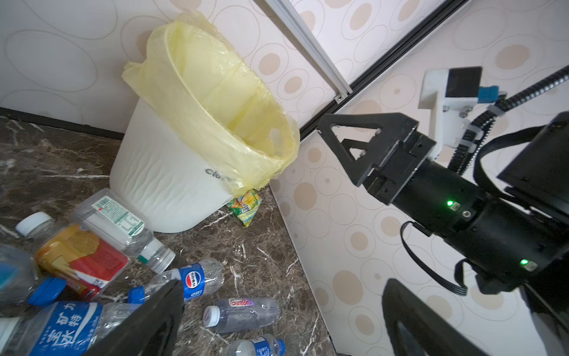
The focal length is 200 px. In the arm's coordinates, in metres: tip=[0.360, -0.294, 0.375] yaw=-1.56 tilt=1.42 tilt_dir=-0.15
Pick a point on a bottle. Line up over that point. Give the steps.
Bottle: pixel (236, 314)
Where the gripper would land: below the picture
Offset right in the picture ≈ 0.187 m
Offset up in the picture ≈ 0.107 m
Picture right, in the arm's axes = (cos(yaw), sin(yaw)) = (cos(-1.56), sin(-1.56)) = (0.011, -1.000)
Picture up, in the arm's axes = (-sin(yaw), cos(yaw)) = (1.000, 0.011)
Move = offset right × picture right + offset up × picture up = 0.187 × (0.011, -1.000) + 0.107 × (1.000, 0.011) = (0.109, -0.186) m
New position = tip + move = (0.360, -0.294) + (0.109, -0.186) = (0.469, -0.480) m
Distance to move = √(0.109² + (-0.186)²) = 0.216 m
Lined up already (within 0.02 m)? 0.216 ≥ 0.02, so no
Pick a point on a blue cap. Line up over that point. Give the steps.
Blue cap: pixel (52, 287)
Where the gripper would land: below the picture
Offset right in the picture ≈ -0.085 m
Offset up in the picture ≈ 0.075 m
Picture right, in the arm's axes = (cos(yaw), sin(yaw)) = (cos(-1.56), sin(-1.56)) = (0.011, -1.000)
Picture up, in the arm's axes = (-sin(yaw), cos(yaw)) = (1.000, 0.011)
Move = offset right × picture right + offset up × picture up = -0.085 × (0.011, -1.000) + 0.075 × (1.000, 0.011) = (0.074, 0.086) m
New position = tip + move = (0.360, -0.294) + (0.074, 0.086) = (0.434, -0.208) m
Distance to move = √(0.074² + 0.086²) = 0.113 m
Lined up already (within 0.02 m)? 0.113 ≥ 0.02, so no
